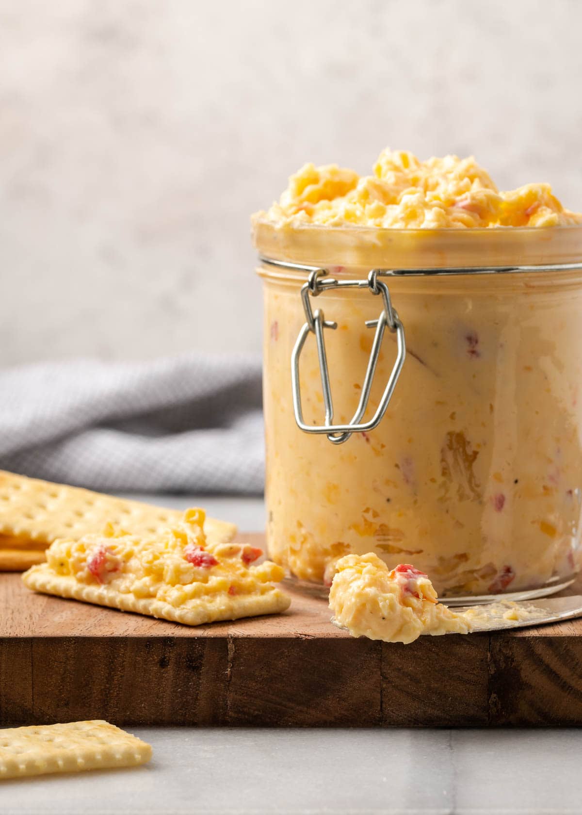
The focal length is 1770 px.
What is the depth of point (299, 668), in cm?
45.3
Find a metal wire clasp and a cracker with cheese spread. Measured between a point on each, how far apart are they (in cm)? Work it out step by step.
Metal wire clasp: pixel (317, 329), depth: about 47.6 cm
Cracker with cheese spread: pixel (161, 573), depth: about 47.4 cm
Offset across the image: about 7.8 cm
Depth offset = 47.6 - 47.4 = 0.2 cm
Distance = sqrt(offset across the image^2 + depth offset^2) = sqrt(7.8^2 + 0.2^2) = 7.8 cm
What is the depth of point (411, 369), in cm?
47.2
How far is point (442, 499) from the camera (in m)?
0.475
